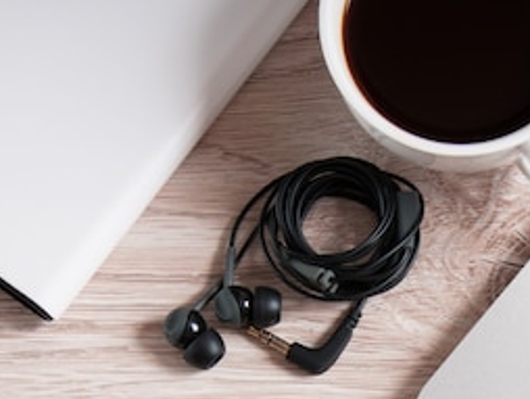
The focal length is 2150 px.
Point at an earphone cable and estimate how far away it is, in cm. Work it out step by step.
Position in the image: (332, 266)
Edge pixels: (230, 239), (420, 224)
Size in pixels = √((420 − 230)² + (239 − 224)²) = 191 px
Real size ≈ 5.6 cm
Depth = focal length × real size / size in pixels = 2150 × 5.6 / 191 = 63.0 cm
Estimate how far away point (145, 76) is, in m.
0.632
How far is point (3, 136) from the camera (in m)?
0.630
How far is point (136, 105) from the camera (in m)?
0.632
